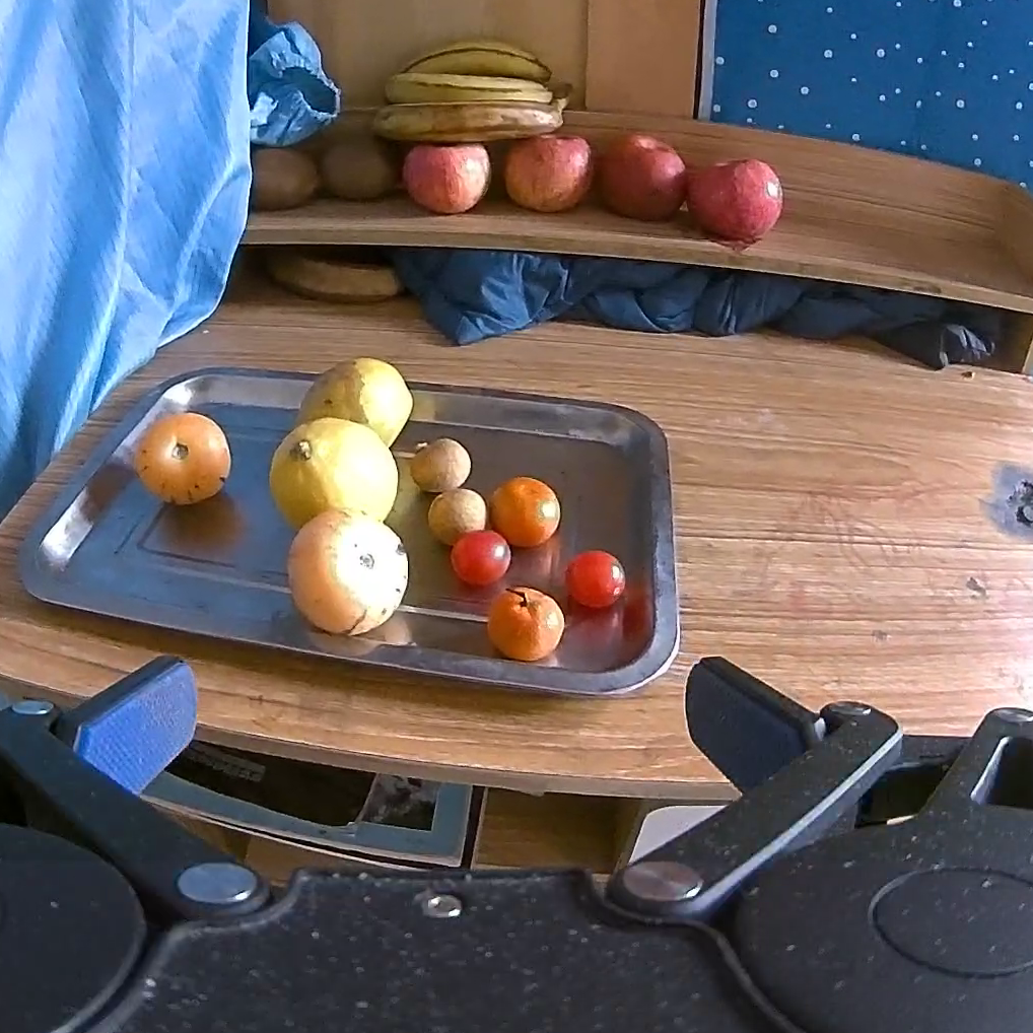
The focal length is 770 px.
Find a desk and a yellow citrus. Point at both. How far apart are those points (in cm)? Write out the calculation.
Desk: pixel (890, 513), depth ~ 35.4 cm
Yellow citrus: pixel (334, 473), depth ~ 31.8 cm
Offset in the image plane ~ 28.4 cm
Depth offset = 35.4 - 31.8 = 3.6 cm
Straight-line distance = sqrt(offset in the image plane**2 + depth offset**2) = sqrt(28.4**2 + 3.6**2) = 28.6 cm
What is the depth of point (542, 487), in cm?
33.9
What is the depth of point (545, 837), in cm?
36.2
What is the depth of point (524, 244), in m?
0.497
